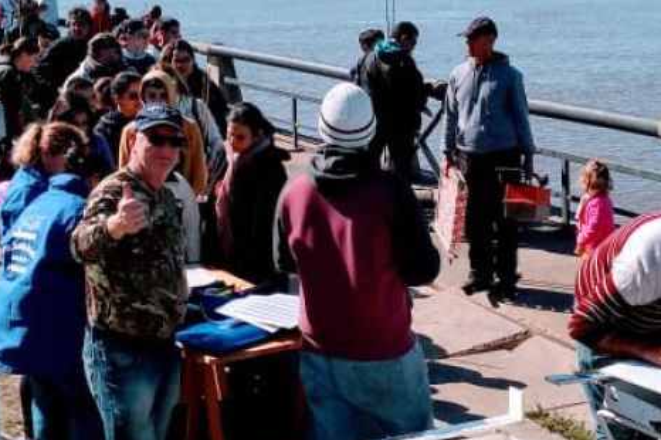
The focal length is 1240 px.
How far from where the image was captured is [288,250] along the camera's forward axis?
186 inches

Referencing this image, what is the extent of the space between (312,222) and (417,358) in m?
0.66

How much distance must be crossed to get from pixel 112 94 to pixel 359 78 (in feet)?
10.1

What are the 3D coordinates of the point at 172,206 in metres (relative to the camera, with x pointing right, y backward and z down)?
(-0.58, -4.55, -0.05)

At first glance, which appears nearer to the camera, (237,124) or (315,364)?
(315,364)

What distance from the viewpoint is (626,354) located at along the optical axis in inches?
175

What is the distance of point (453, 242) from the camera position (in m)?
8.47

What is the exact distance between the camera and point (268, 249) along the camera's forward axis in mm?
6025

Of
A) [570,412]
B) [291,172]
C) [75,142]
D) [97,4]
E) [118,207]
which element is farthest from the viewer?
[97,4]

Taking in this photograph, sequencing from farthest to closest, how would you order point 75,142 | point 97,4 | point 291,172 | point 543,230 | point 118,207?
1. point 97,4
2. point 291,172
3. point 543,230
4. point 75,142
5. point 118,207

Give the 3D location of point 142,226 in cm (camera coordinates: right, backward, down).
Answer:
(-65, -430, 2)

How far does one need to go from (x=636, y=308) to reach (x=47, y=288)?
224 centimetres

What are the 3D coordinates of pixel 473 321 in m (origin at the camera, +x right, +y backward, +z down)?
(0.90, -7.84, 0.64)

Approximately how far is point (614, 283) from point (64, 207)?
2.10 metres

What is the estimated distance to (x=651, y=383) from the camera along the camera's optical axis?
4.03 meters

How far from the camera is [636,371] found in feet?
13.6

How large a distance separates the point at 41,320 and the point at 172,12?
2135 inches

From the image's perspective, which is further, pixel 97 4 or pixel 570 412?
pixel 97 4

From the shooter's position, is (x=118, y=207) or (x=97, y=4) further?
(x=97, y=4)

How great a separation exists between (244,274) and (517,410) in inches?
89.8

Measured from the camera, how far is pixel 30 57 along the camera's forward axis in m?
9.80

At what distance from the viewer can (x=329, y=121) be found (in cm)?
436

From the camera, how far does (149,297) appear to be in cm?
441
